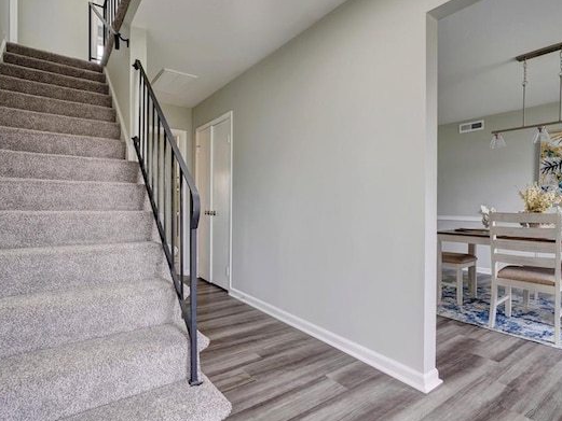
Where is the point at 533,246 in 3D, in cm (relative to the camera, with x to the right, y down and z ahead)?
(202, 28, 266)

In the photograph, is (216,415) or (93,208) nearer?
(216,415)

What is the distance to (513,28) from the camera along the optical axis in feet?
8.69

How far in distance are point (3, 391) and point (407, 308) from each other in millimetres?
1948

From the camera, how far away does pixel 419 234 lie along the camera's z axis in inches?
74.7

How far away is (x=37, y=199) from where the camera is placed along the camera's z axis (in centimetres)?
193

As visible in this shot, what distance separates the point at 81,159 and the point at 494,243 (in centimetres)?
344

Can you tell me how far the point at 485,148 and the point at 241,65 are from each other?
13.5 ft

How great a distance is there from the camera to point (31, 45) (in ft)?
14.3

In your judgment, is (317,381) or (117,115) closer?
(317,381)

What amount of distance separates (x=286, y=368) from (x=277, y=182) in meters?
1.62

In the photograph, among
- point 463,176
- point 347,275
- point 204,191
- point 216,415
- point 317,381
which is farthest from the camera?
point 463,176

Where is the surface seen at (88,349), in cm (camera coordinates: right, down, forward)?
(-84, 60, 134)

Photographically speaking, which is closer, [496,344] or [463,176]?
[496,344]

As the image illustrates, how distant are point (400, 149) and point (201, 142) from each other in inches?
123

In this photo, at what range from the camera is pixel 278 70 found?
9.80 ft

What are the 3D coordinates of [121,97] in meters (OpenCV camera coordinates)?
(-1.50, -1.06, 2.90)

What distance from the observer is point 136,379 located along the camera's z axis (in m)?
1.31

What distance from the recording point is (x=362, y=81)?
221cm

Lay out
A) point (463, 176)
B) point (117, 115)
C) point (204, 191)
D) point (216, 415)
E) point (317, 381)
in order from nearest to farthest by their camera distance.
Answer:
point (216, 415) → point (317, 381) → point (117, 115) → point (204, 191) → point (463, 176)

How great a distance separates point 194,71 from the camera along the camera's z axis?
3.35 metres

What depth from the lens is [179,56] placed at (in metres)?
3.04

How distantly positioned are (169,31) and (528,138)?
492 cm
